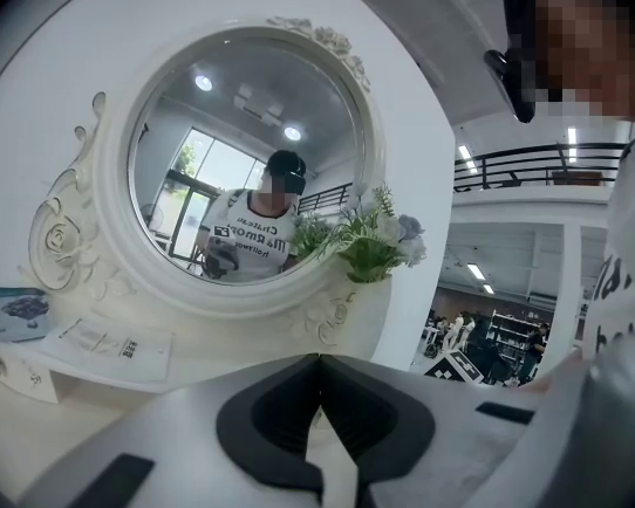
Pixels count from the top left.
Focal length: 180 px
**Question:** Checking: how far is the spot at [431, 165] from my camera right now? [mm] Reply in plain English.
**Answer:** The spot at [431, 165] has a depth from the camera of 601 millimeters.

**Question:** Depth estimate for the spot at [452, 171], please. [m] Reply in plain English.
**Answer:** The range from the camera to the spot at [452, 171] is 0.752 meters.

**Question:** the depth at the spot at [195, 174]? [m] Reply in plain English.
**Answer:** The spot at [195, 174] is at a depth of 0.250 meters.

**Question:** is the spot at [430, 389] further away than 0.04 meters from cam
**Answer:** yes

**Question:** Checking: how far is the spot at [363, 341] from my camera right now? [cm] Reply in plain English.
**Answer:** From the viewpoint of this photo, the spot at [363, 341] is 28.9 centimeters away.

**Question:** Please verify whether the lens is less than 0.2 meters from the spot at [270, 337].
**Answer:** no

